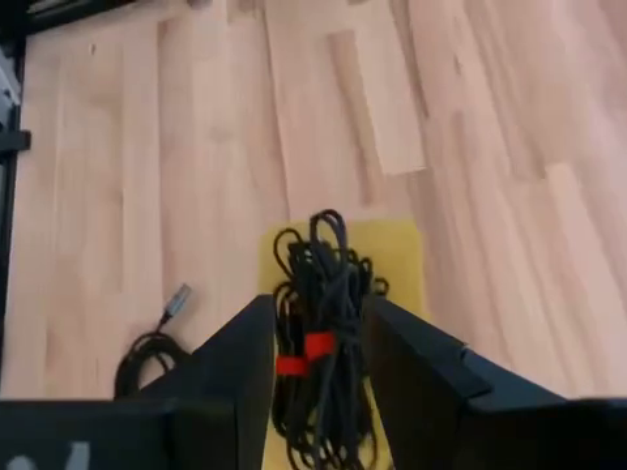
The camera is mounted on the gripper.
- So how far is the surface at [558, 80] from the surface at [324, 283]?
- About 0.293 m apart.
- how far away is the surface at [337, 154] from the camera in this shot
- It's about 0.428 m away.
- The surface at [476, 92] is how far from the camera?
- Depth: 0.421 m.
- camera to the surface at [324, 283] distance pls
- Depth: 0.347 m.
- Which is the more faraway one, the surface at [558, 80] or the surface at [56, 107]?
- That would be the surface at [56, 107].
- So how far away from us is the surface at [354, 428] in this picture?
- 0.319 m, roughly.
